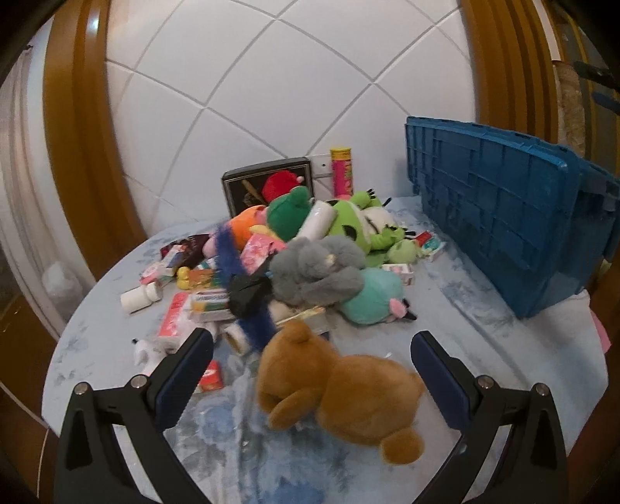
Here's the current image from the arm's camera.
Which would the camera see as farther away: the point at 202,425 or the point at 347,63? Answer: point at 347,63
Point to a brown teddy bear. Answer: 341,392
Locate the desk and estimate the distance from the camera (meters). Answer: 484,330, 0.31 m
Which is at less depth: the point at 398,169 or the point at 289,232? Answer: point at 289,232
